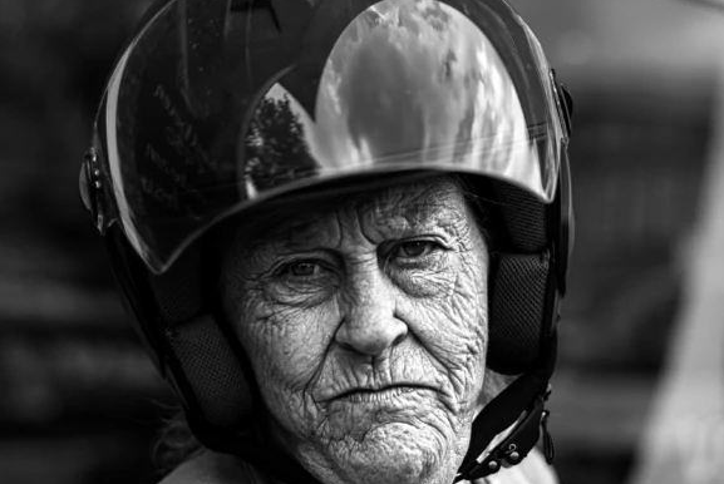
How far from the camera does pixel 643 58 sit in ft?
14.0

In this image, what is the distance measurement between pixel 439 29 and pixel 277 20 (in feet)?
0.69

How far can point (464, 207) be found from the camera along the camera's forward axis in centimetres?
148

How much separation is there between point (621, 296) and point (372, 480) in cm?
319

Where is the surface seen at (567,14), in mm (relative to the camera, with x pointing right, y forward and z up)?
(771, 4035, 853)

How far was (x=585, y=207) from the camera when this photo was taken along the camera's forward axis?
4.25m

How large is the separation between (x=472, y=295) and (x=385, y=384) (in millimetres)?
203

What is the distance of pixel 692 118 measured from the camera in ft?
14.5

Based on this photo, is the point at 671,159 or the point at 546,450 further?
the point at 671,159

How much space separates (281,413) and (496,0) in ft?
2.16

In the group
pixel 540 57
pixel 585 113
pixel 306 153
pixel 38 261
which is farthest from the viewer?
pixel 585 113

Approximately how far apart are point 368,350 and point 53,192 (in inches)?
86.2

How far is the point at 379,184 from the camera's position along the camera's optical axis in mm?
1347

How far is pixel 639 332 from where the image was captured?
441 centimetres

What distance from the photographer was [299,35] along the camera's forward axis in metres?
1.34

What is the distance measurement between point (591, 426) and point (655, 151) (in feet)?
3.77

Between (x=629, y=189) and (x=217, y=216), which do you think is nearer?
(x=217, y=216)

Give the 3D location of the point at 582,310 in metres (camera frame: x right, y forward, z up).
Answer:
(0.87, 4.25, -0.27)

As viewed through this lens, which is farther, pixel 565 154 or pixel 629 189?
pixel 629 189

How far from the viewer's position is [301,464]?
1.49 meters

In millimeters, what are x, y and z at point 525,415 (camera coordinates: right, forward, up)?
(255, 1678, -272)

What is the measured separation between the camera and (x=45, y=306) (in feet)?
10.9

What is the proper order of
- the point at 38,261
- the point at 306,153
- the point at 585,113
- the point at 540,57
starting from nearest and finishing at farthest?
the point at 306,153 < the point at 540,57 < the point at 38,261 < the point at 585,113
